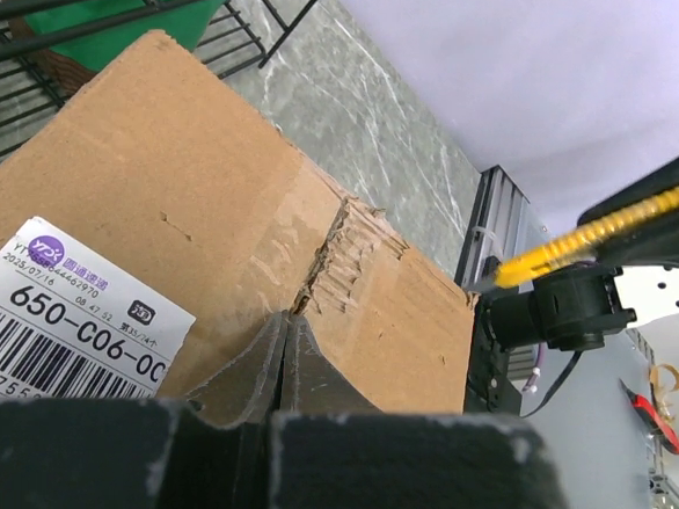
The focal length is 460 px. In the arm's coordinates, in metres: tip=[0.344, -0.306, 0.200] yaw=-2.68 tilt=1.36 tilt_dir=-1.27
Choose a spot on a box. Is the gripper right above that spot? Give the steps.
Box: at (160, 169)
Going straight down, the gripper lands at: (288, 324)
Offset right in the picture: about -0.050 m
Offset up in the picture: about 0.036 m
Picture right, in the arm's axes = (cos(yaw), sin(yaw)) = (cos(-2.68), sin(-2.68)) = (-0.895, -0.445)
Picture up, in the arm's axes = (-sin(yaw), cos(yaw)) = (0.445, -0.895)
Move = offset right * picture right + offset up * picture up = -0.050 * (-0.895, -0.445) + 0.036 * (0.445, -0.895) = (0.061, -0.010) m
Goal = tip + move = (0.344, -0.306) + (0.061, -0.010) = (0.405, -0.316) m
Distance to move = sqrt(0.061^2 + (-0.010)^2) = 0.062 m
Lined up (within 0.02 m)? 0.062 >= 0.02, so no
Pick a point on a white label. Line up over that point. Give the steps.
White label: at (51, 320)
Going straight down, the gripper lands at: (288, 324)
Offset right in the picture: about -0.068 m
Offset up in the picture: about -0.013 m
Picture right, in the arm's axes = (cos(yaw), sin(yaw)) = (cos(-2.68), sin(-2.68)) = (-0.895, -0.445)
Picture up, in the arm's axes = (-sin(yaw), cos(yaw)) = (0.445, -0.895)
Move = offset right * picture right + offset up * picture up = -0.068 * (-0.895, -0.445) + (-0.013) * (0.445, -0.895) = (0.055, 0.042) m
Goal = tip + move = (0.344, -0.306) + (0.055, 0.042) = (0.399, -0.264) m
Distance to move = sqrt(0.055^2 + 0.042^2) = 0.069 m
Lined up before moving (within 0.02 m)? 0.069 >= 0.02, so no
